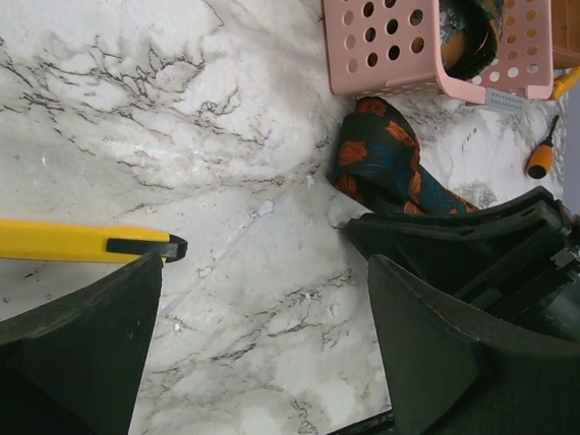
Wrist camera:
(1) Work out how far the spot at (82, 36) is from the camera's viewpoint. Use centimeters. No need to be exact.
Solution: 17 cm.
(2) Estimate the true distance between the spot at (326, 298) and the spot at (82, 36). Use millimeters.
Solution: 209 mm.
